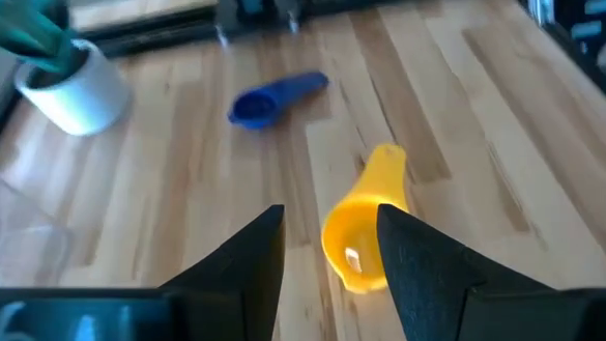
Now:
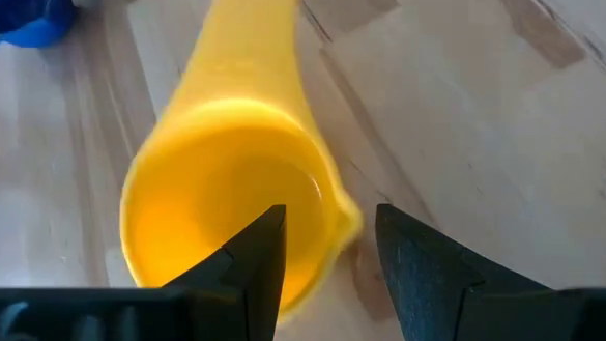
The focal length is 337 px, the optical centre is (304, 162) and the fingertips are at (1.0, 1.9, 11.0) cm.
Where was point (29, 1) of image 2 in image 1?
[254, 104]
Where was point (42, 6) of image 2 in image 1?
[265, 111]
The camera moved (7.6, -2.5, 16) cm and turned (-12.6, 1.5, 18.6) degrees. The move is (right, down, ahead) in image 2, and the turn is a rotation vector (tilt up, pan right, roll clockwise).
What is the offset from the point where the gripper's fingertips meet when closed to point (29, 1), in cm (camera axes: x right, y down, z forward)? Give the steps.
In image 1: (254, 104)
Lens distortion: small
With the camera's turn undone = (254, 104) rotated by (12.6, -1.5, -18.6) degrees = (212, 47)
Parallax in x = 212 - 29 = 183 px
Pixels from centre = 212 - 304 = -92 px
Depth = (focal length × move right - pixels from centre × move ahead) / parallax = (337 × 7.6 - (-92) × 16) / 183 = (2561.2 - (-1472)) / 183 = 4033.2 / 183 = 22.0 cm
Right of the camera ≈ -18.2 cm
Down from the camera ≈ -10.6 cm
Offset = (right, down, depth) - fingertips = (-18.2, -10.6, 22.0) - (1.0, 1.9, 11.0) = (-19.2, -12.5, 11.0) cm
Would closing now pinch that exact spot? no
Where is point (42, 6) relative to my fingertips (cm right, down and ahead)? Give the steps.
In image 1: (265, 111)
Lens distortion: small
With the camera's turn undone = (265, 111) rotated by (12.6, -1.5, -18.6) degrees = (226, 50)
Parallax in x = 226 - 42 = 184 px
Pixels from centre = 226 - 304 = -78 px
Depth = (focal length × move right - pixels from centre × move ahead) / parallax = (337 × 7.6 - (-78) × 16) / 184 = (2561.2 - (-1248)) / 184 = 3809.2 / 184 = 20.7 cm
Right of the camera ≈ -16.3 cm
Down from the camera ≈ -9.7 cm
Offset = (right, down, depth) - fingertips = (-16.3, -9.7, 20.7) - (1.0, 1.9, 11.0) = (-17.3, -11.6, 9.7) cm
Would closing now pinch that exact spot? no
